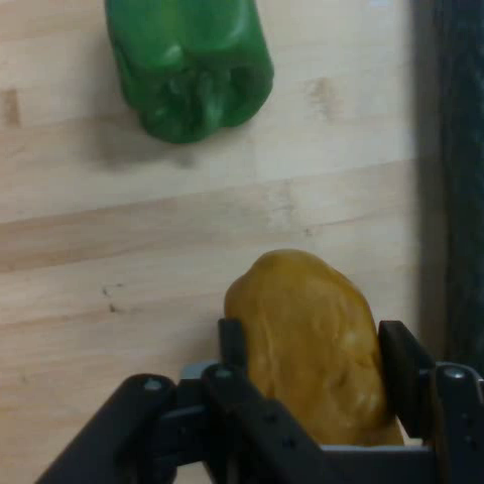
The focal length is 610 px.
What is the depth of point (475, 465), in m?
0.096
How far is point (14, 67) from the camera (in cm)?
30.9
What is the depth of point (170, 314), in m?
0.274
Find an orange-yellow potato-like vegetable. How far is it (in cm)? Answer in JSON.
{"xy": [316, 338], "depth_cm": 17.0}
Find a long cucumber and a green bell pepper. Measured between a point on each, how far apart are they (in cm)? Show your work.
Long cucumber: pixel (482, 182), depth ≈ 24.2 cm
Green bell pepper: pixel (190, 61), depth ≈ 23.9 cm
Gap across the image ≈ 12.4 cm
Depth gap = 24.2 - 23.9 = 0.3 cm
Distance = √(gap across the image² + depth gap²) = √(12.4² + 0.3²) = 12.4 cm
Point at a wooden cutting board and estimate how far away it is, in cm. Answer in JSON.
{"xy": [69, 252], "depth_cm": 28.5}
